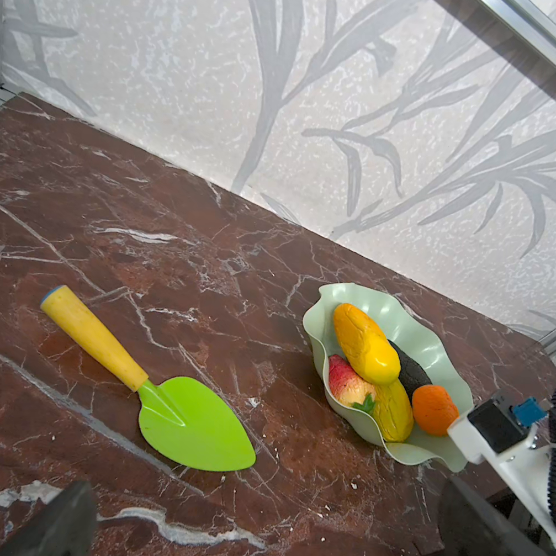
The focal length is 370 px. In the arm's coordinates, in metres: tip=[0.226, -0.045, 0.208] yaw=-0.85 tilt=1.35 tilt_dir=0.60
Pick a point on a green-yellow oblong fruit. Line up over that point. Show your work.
Green-yellow oblong fruit: pixel (372, 356)
Spot straight below the gripper: below the image
Offset right in the image ≈ 0.188 m
Offset up in the image ≈ 0.201 m
Image right, in the arm's axes = (cos(yaw), sin(yaw)) = (cos(-0.85), sin(-0.85)) = (0.660, -0.751)
Image up, in the arm's axes = (-sin(yaw), cos(yaw)) = (0.751, 0.660)
Move = offset right × image right + offset up × image up = 0.188 × (0.660, -0.751) + 0.201 × (0.751, 0.660) = (0.275, -0.009) m
Goal = tip + move = (0.226, -0.045) + (0.275, -0.009) = (0.501, -0.054) m
Distance to move = √(0.275² + (-0.009)²) = 0.275 m
Lined up to begin with (within 0.02 m)? 0.275 ≥ 0.02, so no
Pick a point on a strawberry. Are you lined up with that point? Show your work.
Strawberry: pixel (350, 388)
Spot straight below the gripper: below the image
Offset right in the image ≈ 0.188 m
Offset up in the image ≈ 0.190 m
Image right, in the arm's axes = (cos(yaw), sin(yaw)) = (cos(-0.85), sin(-0.85)) = (0.660, -0.751)
Image up, in the arm's axes = (-sin(yaw), cos(yaw)) = (0.751, 0.660)
Move = offset right × image right + offset up × image up = 0.188 × (0.660, -0.751) + 0.190 × (0.751, 0.660) = (0.267, -0.016) m
Goal = tip + move = (0.226, -0.045) + (0.267, -0.016) = (0.493, -0.061) m
Distance to move = √(0.267² + (-0.016)²) = 0.267 m
Lined up (within 0.02 m)? 0.267 ≥ 0.02, so no
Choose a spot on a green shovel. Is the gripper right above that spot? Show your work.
Green shovel: pixel (192, 427)
Spot straight below the gripper: below the image
Offset right in the image ≈ 0.038 m
Offset up in the image ≈ 0.131 m
Image right, in the arm's axes = (cos(yaw), sin(yaw)) = (cos(-0.85), sin(-0.85)) = (0.660, -0.751)
Image up, in the arm's axes = (-sin(yaw), cos(yaw)) = (0.751, 0.660)
Move = offset right × image right + offset up × image up = 0.038 × (0.660, -0.751) + 0.131 × (0.751, 0.660) = (0.123, 0.058) m
Goal = tip + move = (0.226, -0.045) + (0.123, 0.058) = (0.349, 0.013) m
Distance to move = √(0.123² + 0.058²) = 0.136 m
Lined up (within 0.02 m)? 0.136 ≥ 0.02, so no
